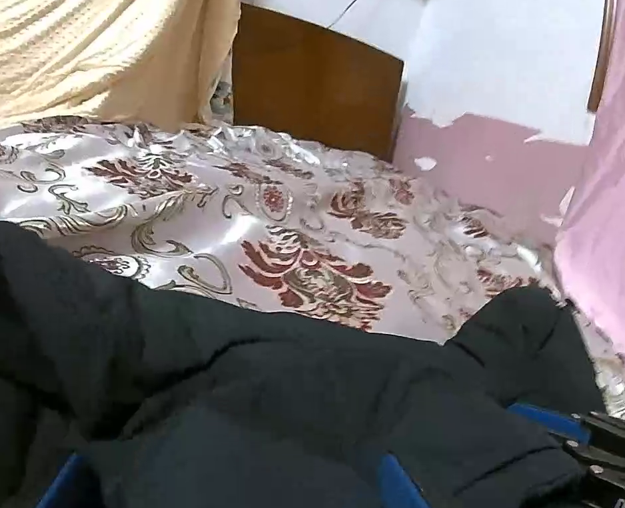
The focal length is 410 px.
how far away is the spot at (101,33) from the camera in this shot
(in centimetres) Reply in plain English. The distance from the camera to the spot at (101,33) is 84.7 centimetres.
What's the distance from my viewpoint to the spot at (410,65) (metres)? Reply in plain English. In this image, the depth of the spot at (410,65) is roughly 1.670 metres.
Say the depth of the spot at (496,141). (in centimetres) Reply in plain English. The camera is separated from the spot at (496,141) by 125.9 centimetres.
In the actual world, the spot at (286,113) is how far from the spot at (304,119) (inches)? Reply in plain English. A straight line from the spot at (286,113) to the spot at (304,119) would be 3.0 inches long.
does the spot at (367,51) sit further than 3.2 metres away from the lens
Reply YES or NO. NO
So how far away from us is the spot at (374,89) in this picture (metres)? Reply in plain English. From the lens, the spot at (374,89) is about 1.581 metres away.
